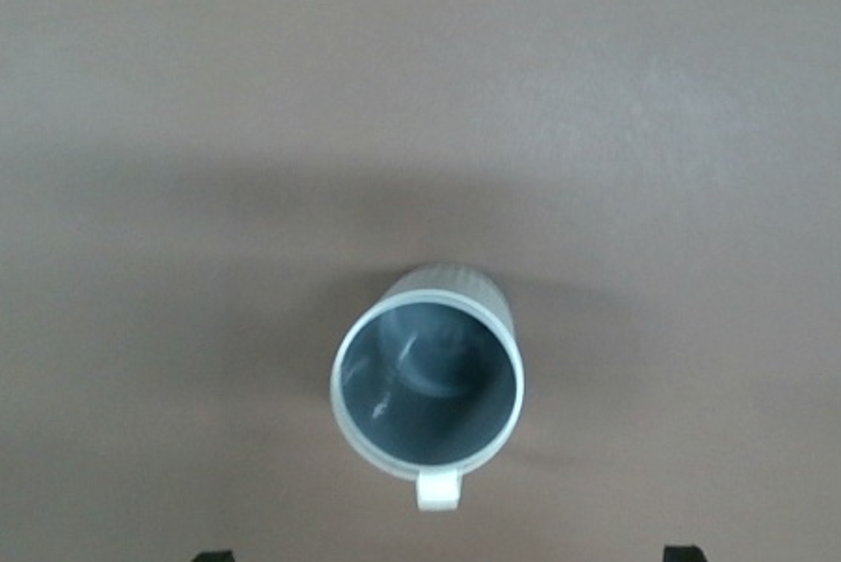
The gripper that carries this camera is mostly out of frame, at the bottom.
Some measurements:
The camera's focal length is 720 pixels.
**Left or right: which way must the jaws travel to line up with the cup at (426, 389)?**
Left

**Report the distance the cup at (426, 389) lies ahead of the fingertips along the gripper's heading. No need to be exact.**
Approx. 24 centimeters

